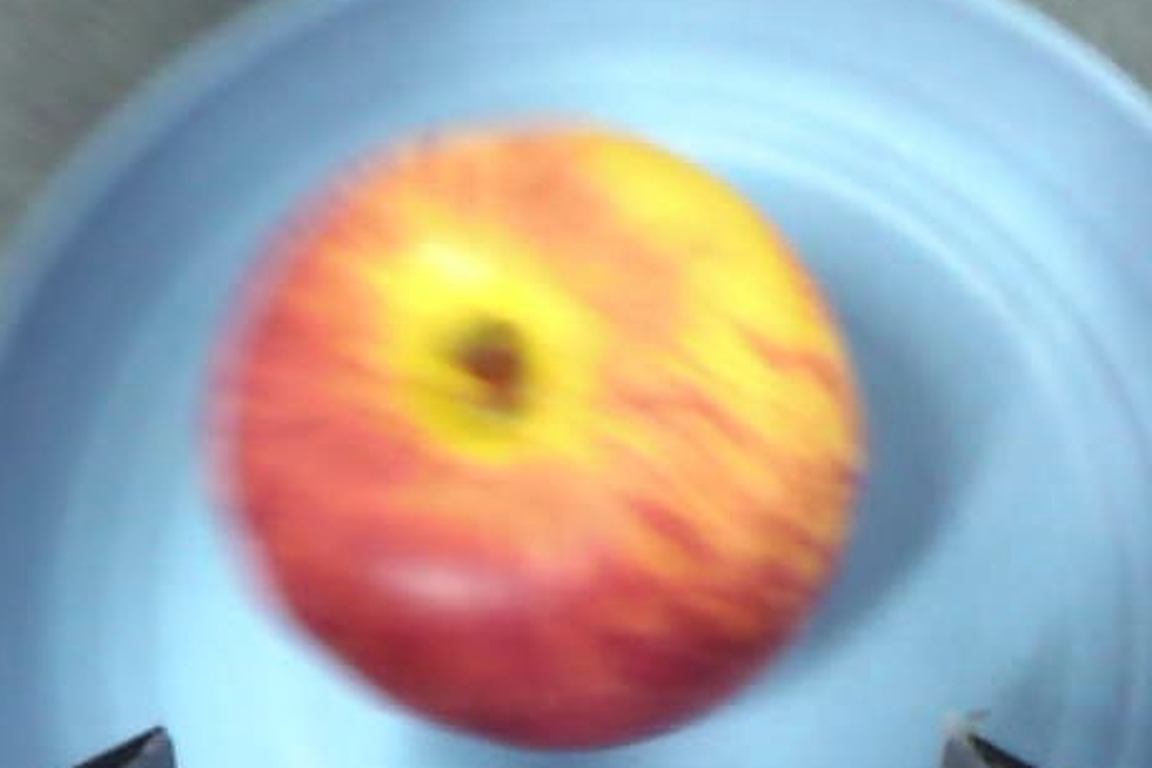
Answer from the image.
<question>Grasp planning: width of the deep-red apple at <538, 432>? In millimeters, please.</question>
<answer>Around 68 millimeters.</answer>
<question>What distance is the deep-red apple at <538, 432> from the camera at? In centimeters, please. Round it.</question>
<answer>Around 11 centimeters.</answer>
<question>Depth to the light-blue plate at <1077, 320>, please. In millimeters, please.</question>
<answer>Around 171 millimeters.</answer>
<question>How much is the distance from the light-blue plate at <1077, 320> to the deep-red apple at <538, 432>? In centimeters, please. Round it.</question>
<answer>Around 10 centimeters.</answer>
